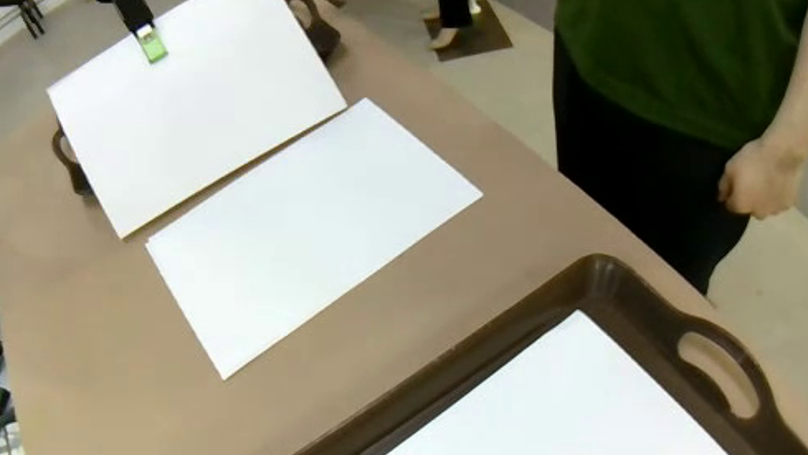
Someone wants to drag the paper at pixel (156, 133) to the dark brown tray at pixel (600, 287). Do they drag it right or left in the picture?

right

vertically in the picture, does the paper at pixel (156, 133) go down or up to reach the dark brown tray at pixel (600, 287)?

down

